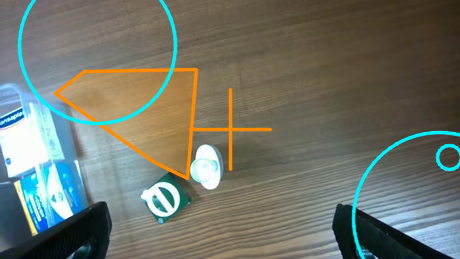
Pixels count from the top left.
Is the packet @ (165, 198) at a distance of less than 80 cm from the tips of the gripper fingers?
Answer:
Yes.
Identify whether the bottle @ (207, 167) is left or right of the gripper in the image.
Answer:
Left.
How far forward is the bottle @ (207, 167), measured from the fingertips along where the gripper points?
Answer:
16.7 cm.
